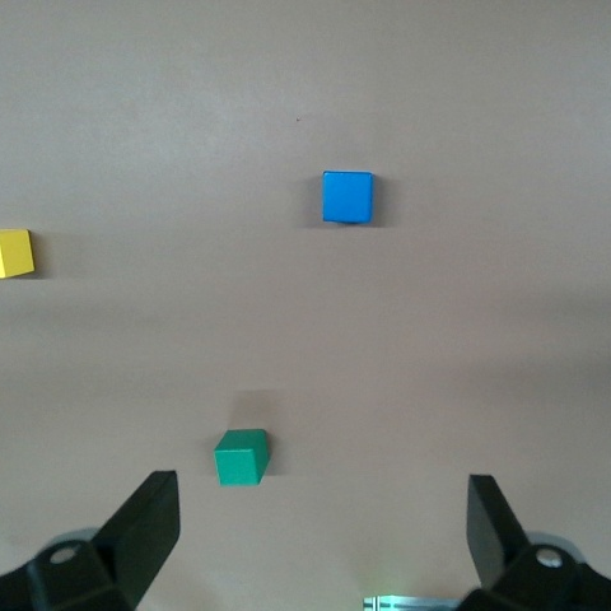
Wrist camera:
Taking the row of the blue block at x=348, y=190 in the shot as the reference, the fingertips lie below it.
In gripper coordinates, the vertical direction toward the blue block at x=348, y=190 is up.
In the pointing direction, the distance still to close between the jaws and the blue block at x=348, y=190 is 35.1 centimetres.
